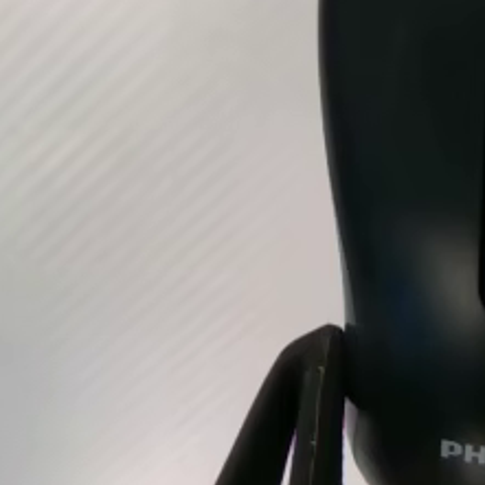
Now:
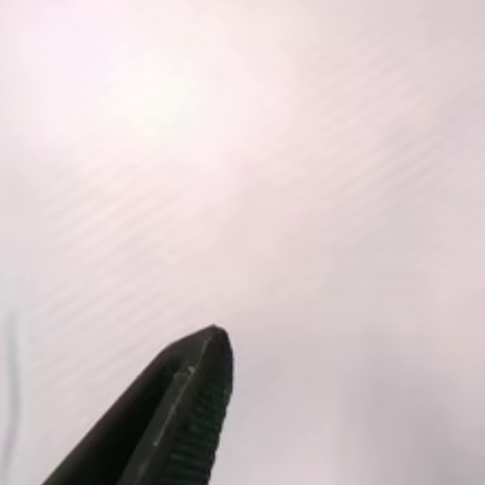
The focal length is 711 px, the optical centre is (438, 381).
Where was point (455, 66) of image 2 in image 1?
out of view
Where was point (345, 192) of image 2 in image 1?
out of view
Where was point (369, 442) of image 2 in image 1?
[155, 193]
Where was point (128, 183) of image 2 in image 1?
out of view
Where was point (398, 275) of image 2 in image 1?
out of view
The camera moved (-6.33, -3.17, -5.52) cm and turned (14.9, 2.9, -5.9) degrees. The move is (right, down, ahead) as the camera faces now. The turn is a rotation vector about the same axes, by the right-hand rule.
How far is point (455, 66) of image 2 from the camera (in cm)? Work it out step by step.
Match in image 1: out of view, so can't triangulate
Depth ≈ 24.0 cm
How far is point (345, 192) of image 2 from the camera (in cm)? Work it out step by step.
Match in image 1: out of view, so can't triangulate
Depth ≈ 24.4 cm
